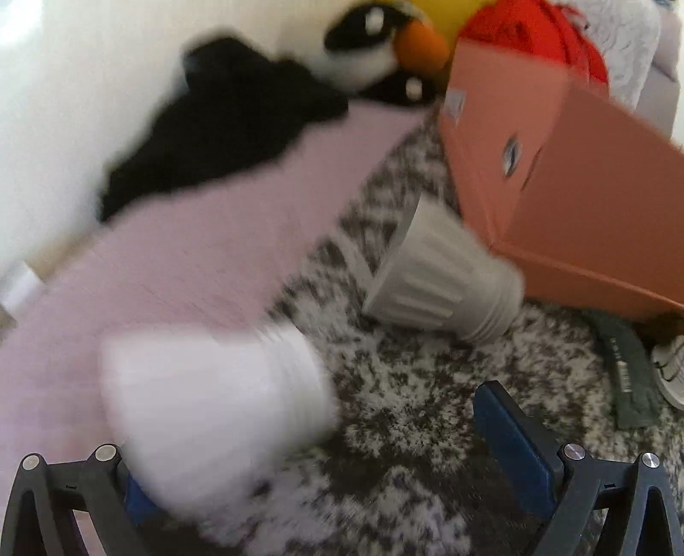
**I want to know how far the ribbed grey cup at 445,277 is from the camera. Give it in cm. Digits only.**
9.2

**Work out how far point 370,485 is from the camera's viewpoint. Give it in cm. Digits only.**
8.1

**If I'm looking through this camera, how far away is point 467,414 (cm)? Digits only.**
10.1

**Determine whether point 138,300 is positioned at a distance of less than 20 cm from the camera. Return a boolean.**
True

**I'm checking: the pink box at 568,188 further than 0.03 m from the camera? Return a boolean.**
True

